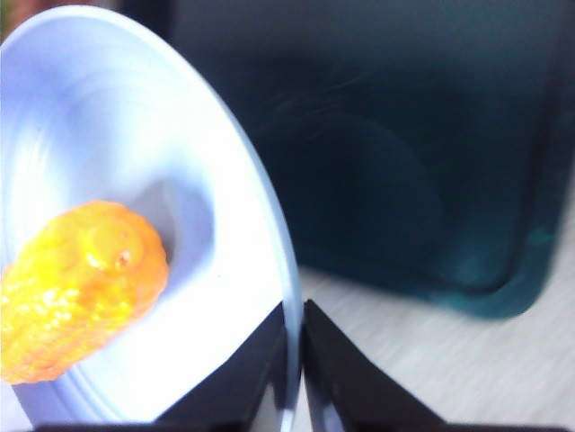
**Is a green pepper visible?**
Nope

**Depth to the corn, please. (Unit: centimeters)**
13.1 centimeters.

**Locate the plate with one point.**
(x=206, y=180)

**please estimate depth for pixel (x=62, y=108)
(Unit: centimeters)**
Pixel (x=62, y=108) sits about 17.4 centimeters away.

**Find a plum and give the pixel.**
I'd need a view that shows the plum, and this one doesn't.

